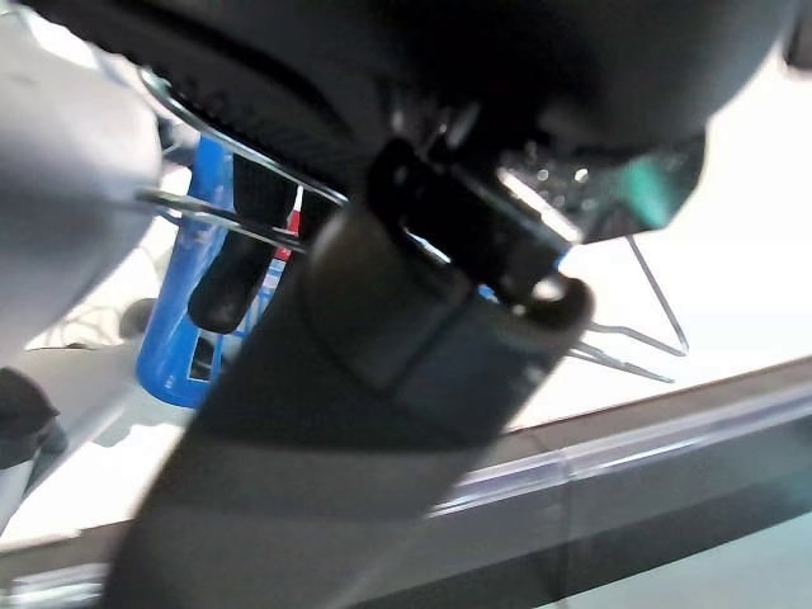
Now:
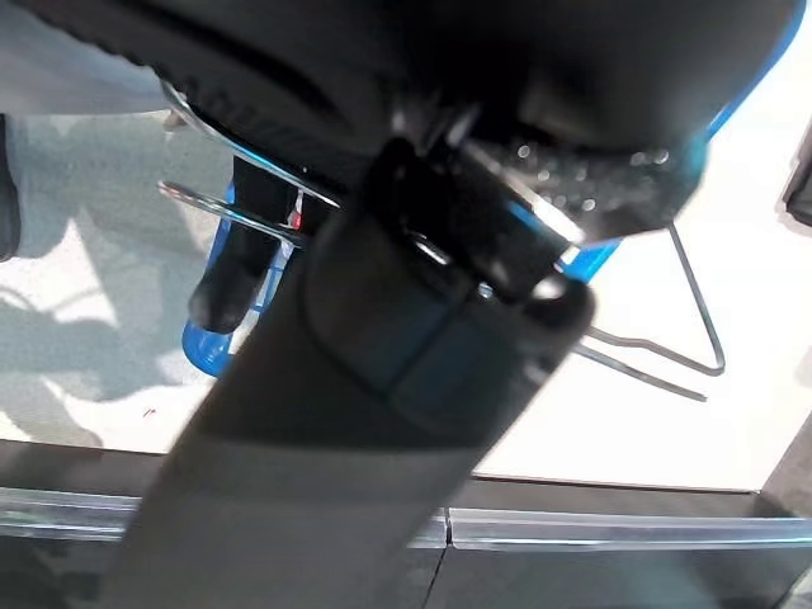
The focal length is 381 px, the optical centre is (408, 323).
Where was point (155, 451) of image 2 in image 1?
hidden
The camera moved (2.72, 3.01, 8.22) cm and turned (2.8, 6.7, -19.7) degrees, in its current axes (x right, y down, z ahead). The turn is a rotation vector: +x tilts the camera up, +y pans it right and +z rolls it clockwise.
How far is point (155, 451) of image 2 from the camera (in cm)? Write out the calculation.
In image 1: hidden, so can't triangulate
Depth ≈ 47.1 cm
